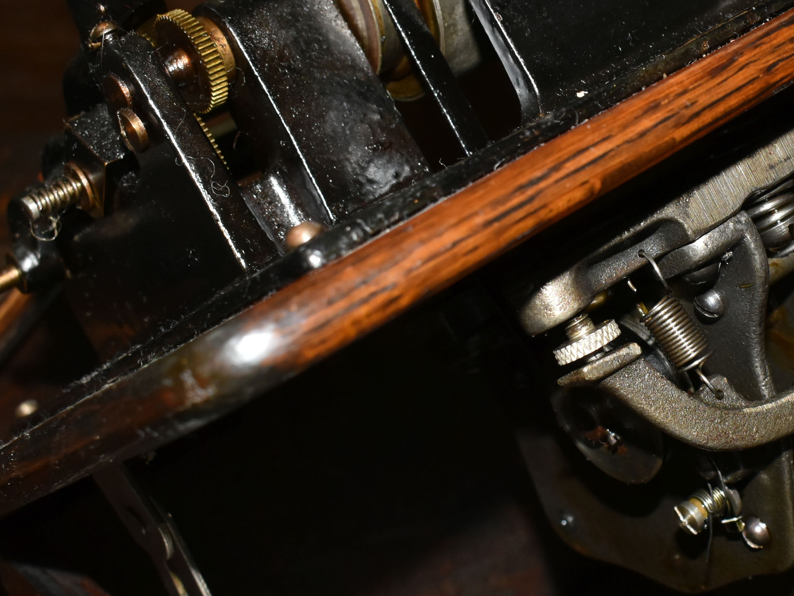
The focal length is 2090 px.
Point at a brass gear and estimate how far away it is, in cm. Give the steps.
Pixel: (200, 56)
Opposite edges: (172, 9), (222, 105)
Span in pixels = √((222 − 172)² + (105 − 9)²) = 108 px
Real span ≈ 2.6 cm
Depth = focal length × real span ÷ span in pixels = 2090 × 2.6 ÷ 108 = 50.3 cm
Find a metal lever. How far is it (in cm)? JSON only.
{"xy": [180, 579], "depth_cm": 58.0}
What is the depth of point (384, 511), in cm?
72.4
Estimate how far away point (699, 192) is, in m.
0.517
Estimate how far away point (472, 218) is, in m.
0.440
